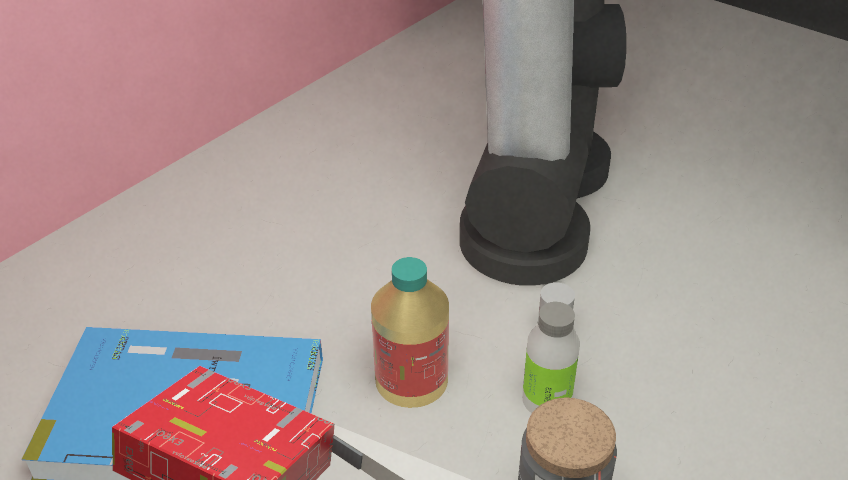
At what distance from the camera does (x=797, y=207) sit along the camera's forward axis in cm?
107.7

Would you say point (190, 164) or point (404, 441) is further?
point (190, 164)

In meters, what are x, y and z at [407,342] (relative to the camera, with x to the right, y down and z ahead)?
(-0.014, 0.088, 0.801)

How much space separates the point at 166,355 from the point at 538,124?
408mm

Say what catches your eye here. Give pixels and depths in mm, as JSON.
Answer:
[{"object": "box", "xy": [220, 435], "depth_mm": 462}, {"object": "bottle", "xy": [410, 336], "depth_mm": 796}]

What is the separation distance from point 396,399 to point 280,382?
0.106m

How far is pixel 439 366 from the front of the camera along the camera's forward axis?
0.838m

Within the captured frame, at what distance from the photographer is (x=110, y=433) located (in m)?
0.800

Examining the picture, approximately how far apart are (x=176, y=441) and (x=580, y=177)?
0.601 metres

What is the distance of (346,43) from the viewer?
131.7cm

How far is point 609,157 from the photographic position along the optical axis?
1098 millimetres

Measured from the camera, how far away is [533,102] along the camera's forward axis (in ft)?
2.845

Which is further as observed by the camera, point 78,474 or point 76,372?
point 76,372

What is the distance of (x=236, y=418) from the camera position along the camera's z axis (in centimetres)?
47.6

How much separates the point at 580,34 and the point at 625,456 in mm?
435

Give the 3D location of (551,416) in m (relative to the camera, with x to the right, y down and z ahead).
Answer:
(0.096, 0.132, 0.704)

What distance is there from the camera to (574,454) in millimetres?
678

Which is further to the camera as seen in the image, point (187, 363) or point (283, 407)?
point (187, 363)
